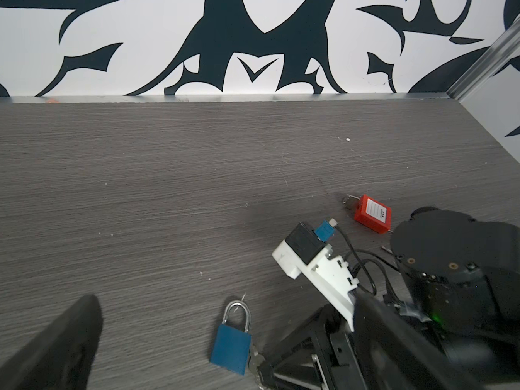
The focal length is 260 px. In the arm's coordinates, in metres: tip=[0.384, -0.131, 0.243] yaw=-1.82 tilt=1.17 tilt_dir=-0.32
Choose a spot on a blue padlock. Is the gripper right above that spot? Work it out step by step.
Blue padlock: at (231, 349)
Spot straight below the gripper: (185, 367)
Error right in the picture ≈ 0.045 m
Error up in the picture ≈ 0.013 m
Picture right, in the arm's axes = (cos(yaw), sin(yaw)) = (cos(-1.82), sin(-1.82)) = (-0.247, -0.969)
Picture up, in the arm's axes = (-sin(yaw), cos(yaw)) = (0.969, -0.247)
Move = error right × picture right + error up × picture up = 0.045 × (-0.247, -0.969) + 0.013 × (0.969, -0.247) = (0.001, -0.047) m
New position = tip + move = (0.384, -0.131) + (0.001, -0.047) = (0.385, -0.178) m
Length of the move = √(0.001² + (-0.047)²) = 0.047 m
Lined up (within 0.02 m)? 0.047 ≥ 0.02, so no
